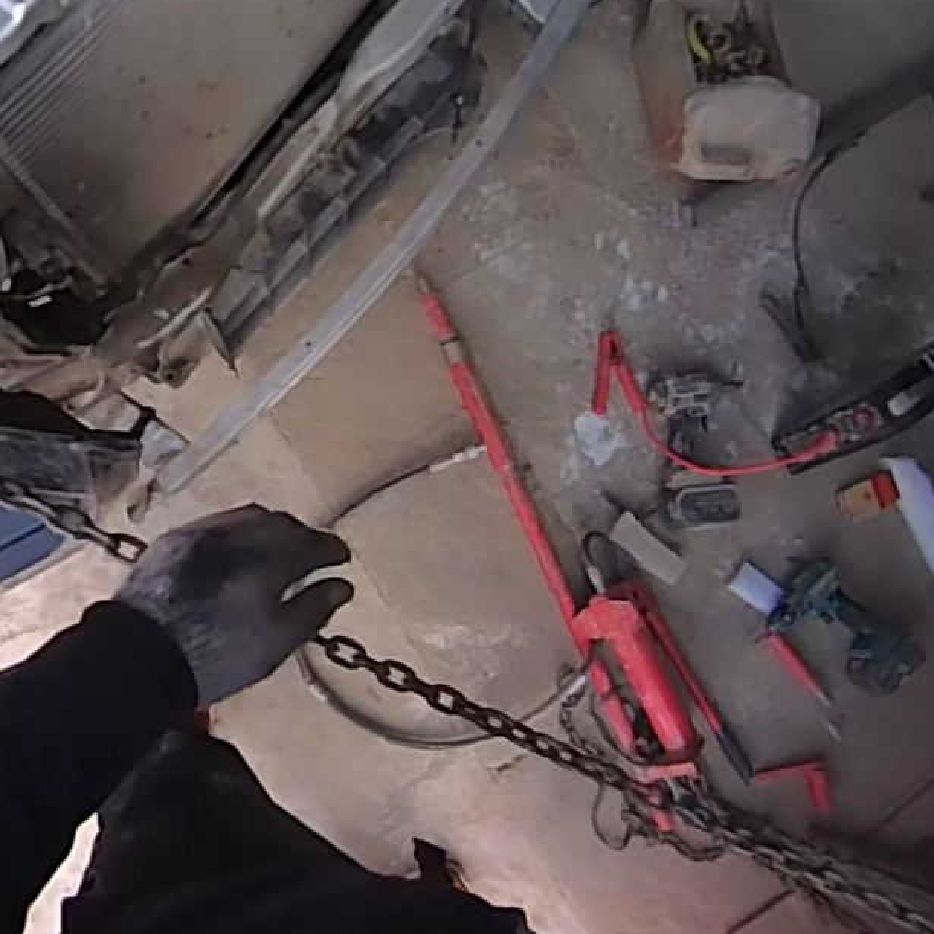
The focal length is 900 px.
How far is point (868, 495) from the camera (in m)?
1.550
